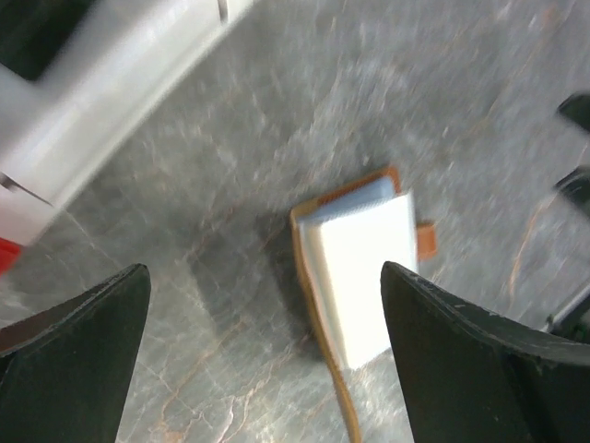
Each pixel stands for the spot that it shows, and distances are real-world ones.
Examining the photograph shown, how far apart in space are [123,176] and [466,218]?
9.40 inches

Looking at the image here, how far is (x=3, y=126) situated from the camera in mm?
136

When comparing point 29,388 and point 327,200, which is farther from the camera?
point 327,200

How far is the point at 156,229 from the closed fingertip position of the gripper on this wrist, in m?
0.058

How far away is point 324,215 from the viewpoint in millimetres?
223

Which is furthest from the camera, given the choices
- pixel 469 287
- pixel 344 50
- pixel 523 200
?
pixel 523 200

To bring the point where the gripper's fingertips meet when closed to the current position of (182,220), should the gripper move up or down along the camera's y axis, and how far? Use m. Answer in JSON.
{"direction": "up", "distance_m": 0.020}

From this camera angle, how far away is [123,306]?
0.389 feet

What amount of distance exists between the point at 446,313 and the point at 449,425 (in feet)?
0.085

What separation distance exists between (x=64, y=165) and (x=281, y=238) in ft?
0.382

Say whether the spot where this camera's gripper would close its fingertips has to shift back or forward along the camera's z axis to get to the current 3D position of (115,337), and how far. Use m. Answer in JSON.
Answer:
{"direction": "back", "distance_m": 0.037}

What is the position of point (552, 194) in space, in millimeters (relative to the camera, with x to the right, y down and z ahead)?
(225, -24, 362)

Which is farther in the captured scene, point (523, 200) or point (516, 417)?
point (523, 200)

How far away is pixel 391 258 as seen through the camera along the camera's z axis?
0.222 meters

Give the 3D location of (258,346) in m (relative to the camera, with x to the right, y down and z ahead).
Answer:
(-0.020, 0.067, 0.214)

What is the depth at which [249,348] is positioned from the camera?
21.1cm

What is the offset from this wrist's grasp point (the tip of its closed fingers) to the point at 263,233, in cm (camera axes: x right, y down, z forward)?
(-0.5, -1.3, 5.5)

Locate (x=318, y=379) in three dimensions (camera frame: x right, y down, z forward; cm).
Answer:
(1.4, 9.6, 24.2)

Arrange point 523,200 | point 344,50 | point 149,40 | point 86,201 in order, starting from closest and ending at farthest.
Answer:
point 149,40 → point 86,201 → point 344,50 → point 523,200

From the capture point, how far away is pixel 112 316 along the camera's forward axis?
0.109 m

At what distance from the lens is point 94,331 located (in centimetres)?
9.8

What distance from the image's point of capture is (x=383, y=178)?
0.245 meters

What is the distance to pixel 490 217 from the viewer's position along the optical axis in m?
0.314

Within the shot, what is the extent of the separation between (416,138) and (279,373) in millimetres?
165

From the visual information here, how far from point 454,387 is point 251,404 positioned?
0.152 metres

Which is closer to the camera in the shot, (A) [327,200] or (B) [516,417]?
(B) [516,417]

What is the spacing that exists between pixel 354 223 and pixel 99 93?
0.132m
